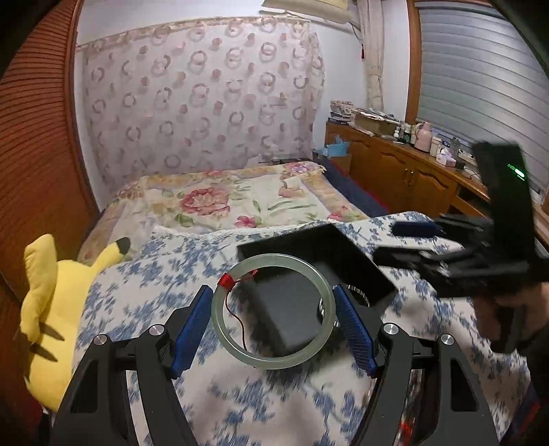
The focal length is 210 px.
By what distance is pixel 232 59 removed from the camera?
53.70 inches

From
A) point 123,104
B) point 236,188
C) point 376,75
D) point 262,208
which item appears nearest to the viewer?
point 262,208

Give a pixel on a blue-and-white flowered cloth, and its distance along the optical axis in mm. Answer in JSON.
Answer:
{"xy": [275, 405], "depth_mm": 141}

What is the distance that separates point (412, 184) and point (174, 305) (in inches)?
61.40

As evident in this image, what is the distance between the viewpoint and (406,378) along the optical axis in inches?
1.77

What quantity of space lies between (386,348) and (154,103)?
2.050m

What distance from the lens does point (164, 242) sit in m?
0.619

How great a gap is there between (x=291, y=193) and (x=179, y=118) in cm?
131.1

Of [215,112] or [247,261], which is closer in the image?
[247,261]

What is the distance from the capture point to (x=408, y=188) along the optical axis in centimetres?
127.7

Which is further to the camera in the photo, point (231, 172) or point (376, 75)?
point (376, 75)

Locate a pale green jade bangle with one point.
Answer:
[273,310]

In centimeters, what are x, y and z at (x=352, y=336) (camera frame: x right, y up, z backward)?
(3.6, -4.7, -8.3)

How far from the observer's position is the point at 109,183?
1574mm

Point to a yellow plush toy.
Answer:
(51, 308)

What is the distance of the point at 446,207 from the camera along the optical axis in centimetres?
99.9

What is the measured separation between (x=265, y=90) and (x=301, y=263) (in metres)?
2.014

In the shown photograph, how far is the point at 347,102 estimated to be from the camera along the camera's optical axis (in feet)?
6.278

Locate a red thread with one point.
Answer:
(229, 282)

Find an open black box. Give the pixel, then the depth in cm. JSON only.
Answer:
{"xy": [343, 254], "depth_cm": 25.4}

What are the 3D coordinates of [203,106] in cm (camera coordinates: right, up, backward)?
(-62.3, 112.7, -154.6)

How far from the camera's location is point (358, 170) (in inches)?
69.21
